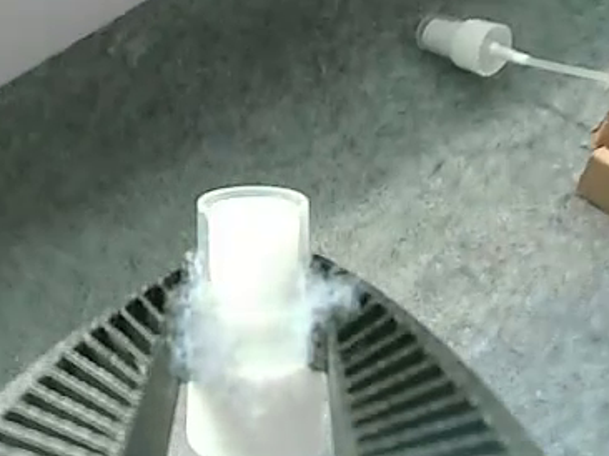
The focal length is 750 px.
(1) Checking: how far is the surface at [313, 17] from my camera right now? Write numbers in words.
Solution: Thirty-eight centimetres
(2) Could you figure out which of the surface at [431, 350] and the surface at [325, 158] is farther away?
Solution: The surface at [325, 158]
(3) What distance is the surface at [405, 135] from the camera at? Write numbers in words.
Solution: Thirty-six centimetres
